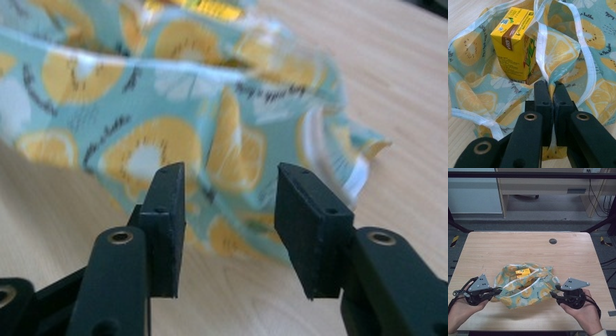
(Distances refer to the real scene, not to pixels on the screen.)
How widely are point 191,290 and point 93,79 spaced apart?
0.481ft

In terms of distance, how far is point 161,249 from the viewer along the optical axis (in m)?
0.075

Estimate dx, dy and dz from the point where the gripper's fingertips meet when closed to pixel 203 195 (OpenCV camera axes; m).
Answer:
(-0.013, 0.009, 0.054)

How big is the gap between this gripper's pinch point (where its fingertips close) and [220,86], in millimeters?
60

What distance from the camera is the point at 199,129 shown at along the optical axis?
0.505ft

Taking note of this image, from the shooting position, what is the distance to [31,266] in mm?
205

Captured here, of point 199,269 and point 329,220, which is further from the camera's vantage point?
point 199,269

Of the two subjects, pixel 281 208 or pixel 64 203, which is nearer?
pixel 281 208

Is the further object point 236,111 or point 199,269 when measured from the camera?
point 199,269

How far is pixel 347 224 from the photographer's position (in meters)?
0.075

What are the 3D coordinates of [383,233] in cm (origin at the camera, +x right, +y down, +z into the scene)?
(3.7, 1.5, 7.3)

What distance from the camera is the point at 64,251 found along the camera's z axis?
0.700ft

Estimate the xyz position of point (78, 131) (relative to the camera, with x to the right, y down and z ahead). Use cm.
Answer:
(-7.5, -1.9, 15.2)

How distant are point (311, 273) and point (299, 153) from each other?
0.093m

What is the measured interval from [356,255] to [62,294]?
2.54 inches

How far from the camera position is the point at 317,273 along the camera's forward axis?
0.079 m

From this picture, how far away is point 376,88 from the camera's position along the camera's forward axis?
1.120ft

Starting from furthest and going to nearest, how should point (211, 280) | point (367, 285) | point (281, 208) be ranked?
point (211, 280) > point (281, 208) > point (367, 285)

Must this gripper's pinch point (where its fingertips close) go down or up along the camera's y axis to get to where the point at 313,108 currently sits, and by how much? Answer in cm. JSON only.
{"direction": "up", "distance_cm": 3.7}

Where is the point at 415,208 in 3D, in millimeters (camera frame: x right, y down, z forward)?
(157, 33, 260)

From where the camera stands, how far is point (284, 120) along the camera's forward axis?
0.523 feet

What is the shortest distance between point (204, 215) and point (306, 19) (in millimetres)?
348

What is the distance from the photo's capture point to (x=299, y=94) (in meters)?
0.158

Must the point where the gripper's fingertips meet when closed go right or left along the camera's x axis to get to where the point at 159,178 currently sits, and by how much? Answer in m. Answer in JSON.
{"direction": "left", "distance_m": 0.021}

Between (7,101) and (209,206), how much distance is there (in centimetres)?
12.0

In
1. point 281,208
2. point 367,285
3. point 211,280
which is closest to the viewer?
point 367,285

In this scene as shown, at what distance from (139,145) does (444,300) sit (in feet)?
0.438
